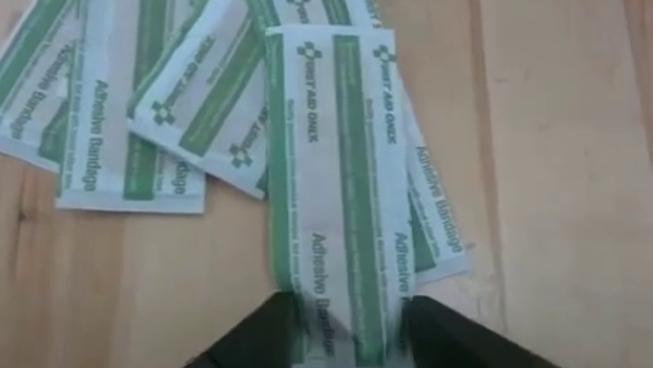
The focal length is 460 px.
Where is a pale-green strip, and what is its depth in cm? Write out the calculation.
Pixel: (362, 237)
Opposite edges: (349, 35), (371, 367)
Apparent span = sqrt((371 - 349)^2 + (367 - 35)^2) = 333 px
True span ≈ 7.6 cm
Distance = focal length * true span / apparent span = 460 * 7.6 / 333 = 10.5 cm
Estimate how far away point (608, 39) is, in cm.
11.7
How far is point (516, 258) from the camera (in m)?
0.104
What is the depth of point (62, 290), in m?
0.096
